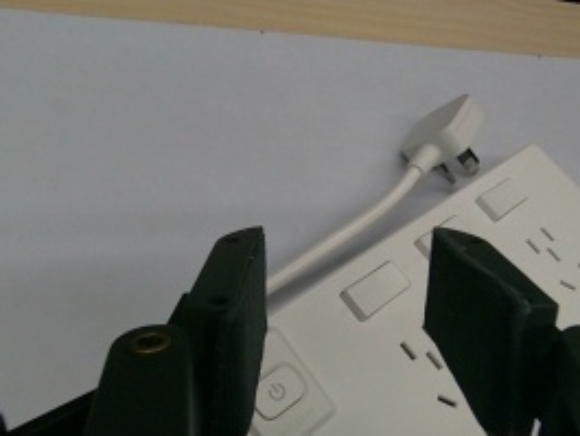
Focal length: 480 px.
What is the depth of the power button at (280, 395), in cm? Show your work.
Actual size ≈ 1.3 cm
Edges: (266, 378), (290, 407)
Apparent size = sqrt((290 - 266)^2 + (407 - 378)^2) = 38 px
Depth = focal length * actual size / apparent size = 480 * 1.3 / 38 = 16.4 cm
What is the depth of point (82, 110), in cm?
22.5
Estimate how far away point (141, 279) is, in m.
0.197
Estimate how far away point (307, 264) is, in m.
0.201
